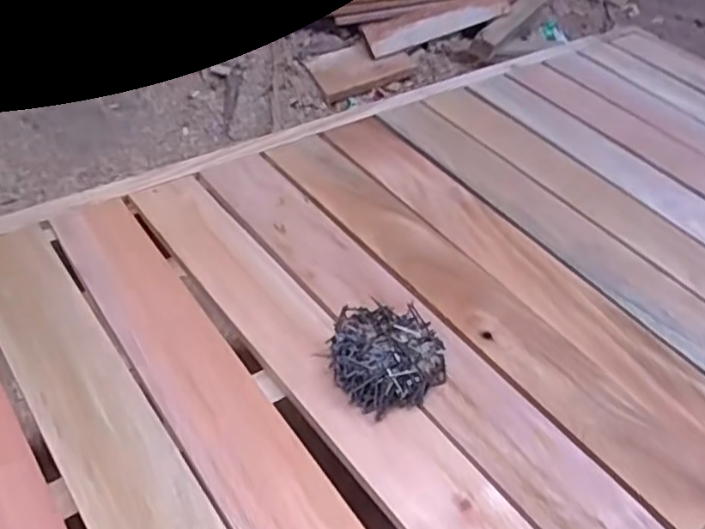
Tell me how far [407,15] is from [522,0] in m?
0.448

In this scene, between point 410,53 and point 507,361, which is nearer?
point 507,361

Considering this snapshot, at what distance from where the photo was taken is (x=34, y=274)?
1.834ft

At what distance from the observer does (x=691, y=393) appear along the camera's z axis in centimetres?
54.0

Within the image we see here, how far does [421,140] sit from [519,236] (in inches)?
7.41

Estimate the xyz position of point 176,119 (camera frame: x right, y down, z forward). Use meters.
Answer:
(-0.367, -0.302, 1.383)

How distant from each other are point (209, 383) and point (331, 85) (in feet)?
3.596

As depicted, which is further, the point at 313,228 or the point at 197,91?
the point at 197,91

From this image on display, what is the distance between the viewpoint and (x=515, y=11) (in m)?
1.740

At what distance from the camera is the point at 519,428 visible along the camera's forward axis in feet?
1.629

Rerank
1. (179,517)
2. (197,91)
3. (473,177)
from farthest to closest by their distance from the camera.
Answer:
(197,91), (473,177), (179,517)

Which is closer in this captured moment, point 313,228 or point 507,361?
point 507,361

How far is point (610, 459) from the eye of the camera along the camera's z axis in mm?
483

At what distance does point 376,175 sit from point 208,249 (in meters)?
0.204

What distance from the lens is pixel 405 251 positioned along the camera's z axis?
62.4 centimetres

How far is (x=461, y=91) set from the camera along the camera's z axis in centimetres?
86.9

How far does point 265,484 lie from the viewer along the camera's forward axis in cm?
44.3

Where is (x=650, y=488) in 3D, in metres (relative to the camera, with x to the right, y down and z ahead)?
(0.211, 0.159, 0.470)

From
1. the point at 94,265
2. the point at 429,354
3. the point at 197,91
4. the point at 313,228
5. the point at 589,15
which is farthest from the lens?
the point at 589,15

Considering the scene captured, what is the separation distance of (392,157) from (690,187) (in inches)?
13.69

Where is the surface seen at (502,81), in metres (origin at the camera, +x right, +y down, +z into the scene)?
(0.205, -0.250, 0.905)

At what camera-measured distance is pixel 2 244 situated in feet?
1.905

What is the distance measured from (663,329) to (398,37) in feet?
3.654
